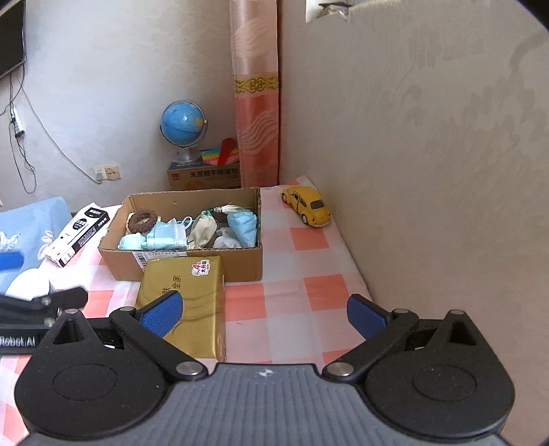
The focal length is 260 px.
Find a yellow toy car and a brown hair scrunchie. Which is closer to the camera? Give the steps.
Yellow toy car: at (306, 209), depth ~ 42.8 cm
Brown hair scrunchie: at (142, 220), depth ~ 35.7 cm
Compare the depths: 35.7 < 42.8
Closer to the camera: brown hair scrunchie
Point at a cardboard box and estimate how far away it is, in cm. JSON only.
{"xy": [240, 261], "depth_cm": 31.0}
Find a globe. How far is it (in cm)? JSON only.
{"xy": [184, 129], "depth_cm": 97.5}
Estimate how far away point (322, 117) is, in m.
0.444
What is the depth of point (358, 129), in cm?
31.3
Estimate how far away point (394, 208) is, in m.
0.256
